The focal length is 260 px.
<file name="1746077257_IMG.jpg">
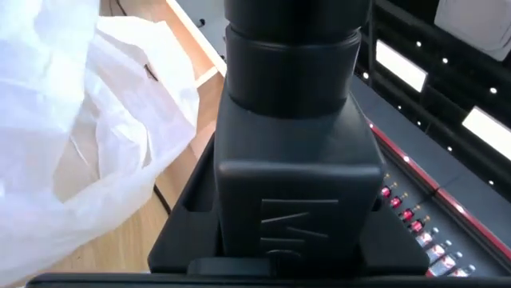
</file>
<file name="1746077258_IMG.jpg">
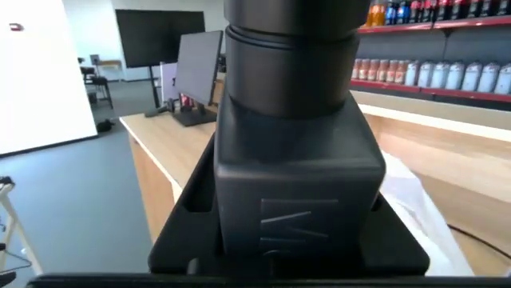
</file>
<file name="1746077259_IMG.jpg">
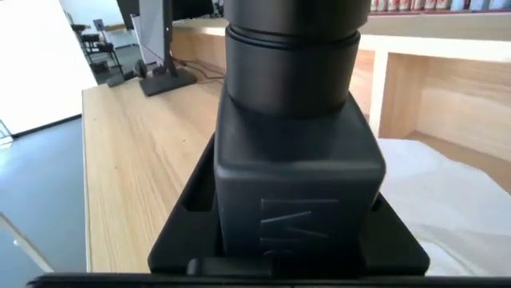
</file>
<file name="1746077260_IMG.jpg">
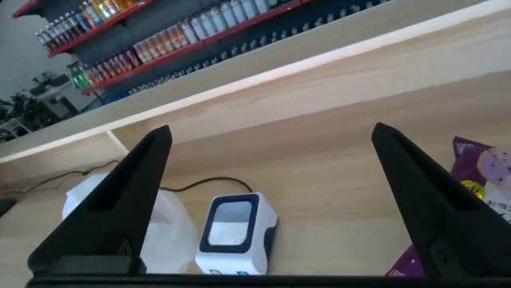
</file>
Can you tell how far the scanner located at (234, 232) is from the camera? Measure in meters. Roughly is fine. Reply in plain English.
The scanner located at (234, 232) sits 0.37 meters from the camera.
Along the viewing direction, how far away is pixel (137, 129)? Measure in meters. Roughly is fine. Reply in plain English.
The estimated depth of pixel (137, 129) from the camera is 0.74 meters.
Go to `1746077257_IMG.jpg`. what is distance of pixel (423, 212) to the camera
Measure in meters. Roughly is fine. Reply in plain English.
Pixel (423, 212) has a depth from the camera of 1.59 meters.
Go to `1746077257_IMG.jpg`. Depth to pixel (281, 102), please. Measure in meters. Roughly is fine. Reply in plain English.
Pixel (281, 102) sits 0.06 meters from the camera.
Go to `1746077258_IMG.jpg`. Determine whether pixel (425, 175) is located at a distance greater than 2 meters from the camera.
no
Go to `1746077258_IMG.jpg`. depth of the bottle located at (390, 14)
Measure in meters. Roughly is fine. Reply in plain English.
The bottle located at (390, 14) is at a depth of 1.95 meters.
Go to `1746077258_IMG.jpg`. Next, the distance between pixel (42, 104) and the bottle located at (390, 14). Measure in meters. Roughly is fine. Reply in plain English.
Pixel (42, 104) and the bottle located at (390, 14) sit about 3.66 meters from each other.
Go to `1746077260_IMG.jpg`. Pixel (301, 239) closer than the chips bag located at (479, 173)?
no
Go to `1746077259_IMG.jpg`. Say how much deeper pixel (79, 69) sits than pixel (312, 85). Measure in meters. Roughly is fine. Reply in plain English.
Pixel (79, 69) sits deeper in the scene than pixel (312, 85), by 3.03 meters.
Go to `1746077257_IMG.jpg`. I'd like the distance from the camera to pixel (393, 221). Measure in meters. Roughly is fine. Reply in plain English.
Pixel (393, 221) has a depth from the camera of 0.08 meters.
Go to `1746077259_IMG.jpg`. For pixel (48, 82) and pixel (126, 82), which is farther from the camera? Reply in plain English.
Given pixel (48, 82) and pixel (126, 82), the farther one from the lens is pixel (48, 82).
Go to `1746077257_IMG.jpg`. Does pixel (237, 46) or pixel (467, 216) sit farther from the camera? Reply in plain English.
Between pixel (237, 46) and pixel (467, 216), the more distant from the lens is pixel (467, 216).
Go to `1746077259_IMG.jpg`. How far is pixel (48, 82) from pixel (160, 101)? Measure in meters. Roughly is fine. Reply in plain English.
The segment joining pixel (48, 82) and pixel (160, 101) has a length of 3.04 meters.
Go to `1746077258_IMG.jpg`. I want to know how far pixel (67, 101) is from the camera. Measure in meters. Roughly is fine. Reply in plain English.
Pixel (67, 101) appears at a camera distance of 3.19 meters.
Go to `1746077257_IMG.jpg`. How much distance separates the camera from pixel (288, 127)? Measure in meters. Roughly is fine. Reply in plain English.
The distance between the lens and pixel (288, 127) is 0.06 meters.
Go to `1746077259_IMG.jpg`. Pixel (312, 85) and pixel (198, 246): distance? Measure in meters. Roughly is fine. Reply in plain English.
Pixel (198, 246) lies at a distance from pixel (312, 85) of about 0.05 meters.
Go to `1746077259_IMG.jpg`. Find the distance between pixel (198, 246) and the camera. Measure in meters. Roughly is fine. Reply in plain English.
The depth of pixel (198, 246) is 0.07 meters.
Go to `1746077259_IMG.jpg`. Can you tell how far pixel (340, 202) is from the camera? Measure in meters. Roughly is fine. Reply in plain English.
In camera coordinates, pixel (340, 202) has a depth of 0.06 meters.
